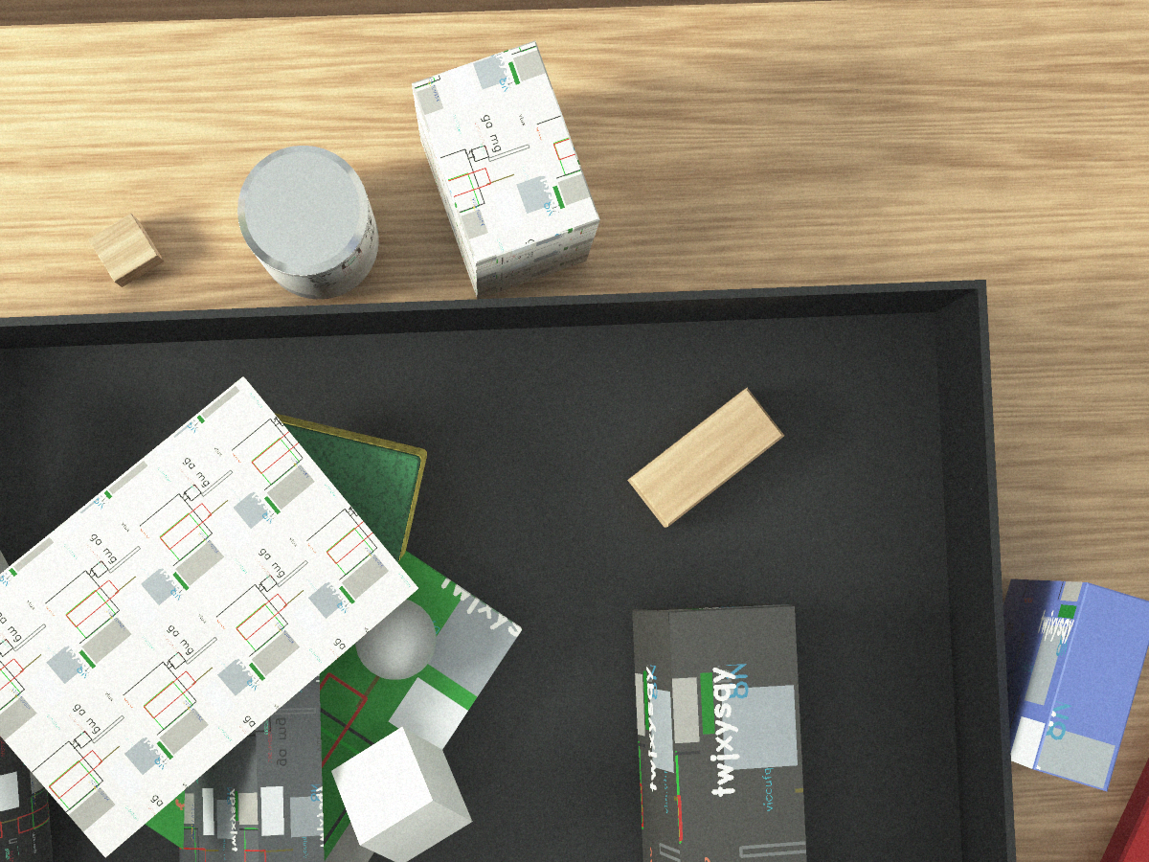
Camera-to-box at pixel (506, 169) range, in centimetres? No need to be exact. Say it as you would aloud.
One hundred fifteen centimetres.

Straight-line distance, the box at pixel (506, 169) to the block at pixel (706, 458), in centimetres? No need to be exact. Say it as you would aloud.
Twenty-two centimetres.

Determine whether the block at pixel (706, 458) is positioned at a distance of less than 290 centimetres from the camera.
Yep.

